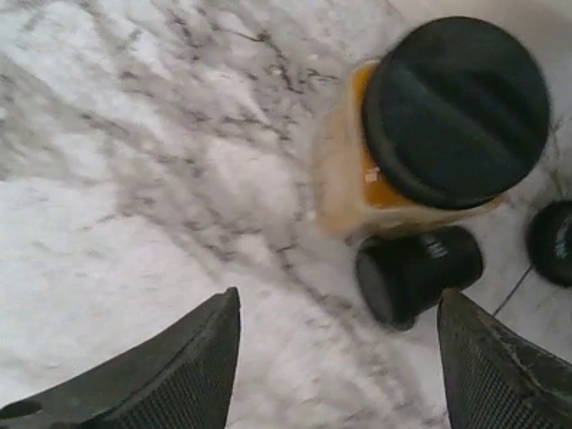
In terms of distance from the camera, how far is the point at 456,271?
7.81 inches

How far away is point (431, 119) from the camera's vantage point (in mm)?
124

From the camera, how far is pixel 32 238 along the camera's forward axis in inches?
8.50

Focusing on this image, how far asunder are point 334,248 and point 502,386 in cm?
13.9

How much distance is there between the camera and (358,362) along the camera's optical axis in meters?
0.22

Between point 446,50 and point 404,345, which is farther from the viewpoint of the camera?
point 404,345

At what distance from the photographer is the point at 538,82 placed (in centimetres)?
12.5

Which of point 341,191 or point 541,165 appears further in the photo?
point 541,165

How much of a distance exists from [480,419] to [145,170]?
0.525 feet

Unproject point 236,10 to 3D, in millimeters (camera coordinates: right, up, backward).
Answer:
(-19, 81, -232)

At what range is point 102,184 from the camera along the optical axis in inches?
8.66

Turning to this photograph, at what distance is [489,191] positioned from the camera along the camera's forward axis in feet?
0.40

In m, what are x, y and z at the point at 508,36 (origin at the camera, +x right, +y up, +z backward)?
(0.051, 0.041, -0.126)

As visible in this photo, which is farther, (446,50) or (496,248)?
(496,248)

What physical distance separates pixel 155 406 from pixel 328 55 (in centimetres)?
17.8

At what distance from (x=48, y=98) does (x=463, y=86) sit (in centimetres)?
16.2

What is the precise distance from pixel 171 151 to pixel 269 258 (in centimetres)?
5.6

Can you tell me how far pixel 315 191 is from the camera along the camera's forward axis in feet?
0.74

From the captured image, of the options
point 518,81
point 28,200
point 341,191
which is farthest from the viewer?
point 28,200

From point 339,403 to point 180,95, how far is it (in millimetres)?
135

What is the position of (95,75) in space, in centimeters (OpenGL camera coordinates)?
(-7.1, 5.2, -22.4)

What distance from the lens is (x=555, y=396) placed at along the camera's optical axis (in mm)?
75

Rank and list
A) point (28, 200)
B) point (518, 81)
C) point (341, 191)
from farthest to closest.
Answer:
1. point (28, 200)
2. point (341, 191)
3. point (518, 81)
